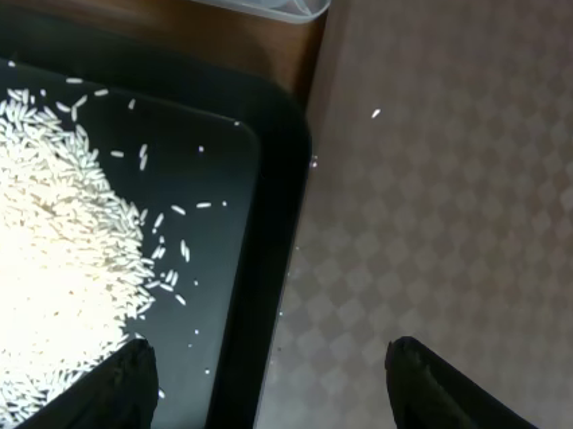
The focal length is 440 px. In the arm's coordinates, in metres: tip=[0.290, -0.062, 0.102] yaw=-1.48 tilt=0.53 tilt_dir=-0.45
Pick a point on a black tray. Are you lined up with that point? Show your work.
Black tray: at (209, 106)
Going straight down, the gripper lands at: (197, 277)
Gap right in the picture ≈ 0.004 m
Gap up in the picture ≈ 0.077 m
Picture right, in the arm's axes = (cos(yaw), sin(yaw)) = (cos(-1.48), sin(-1.48)) = (0.091, -0.996)
Picture up, in the arm's axes = (-sin(yaw), cos(yaw)) = (0.996, 0.091)
Move = gap right × picture right + gap up × picture up = 0.004 × (0.091, -0.996) + 0.077 × (0.996, 0.091) = (0.077, 0.003) m
Target = tip + move = (0.290, -0.062) + (0.077, 0.003) = (0.367, -0.059) m
Distance to move = √(0.077² + 0.003²) = 0.077 m
Lined up (within 0.02 m)? 0.077 ≥ 0.02, so no
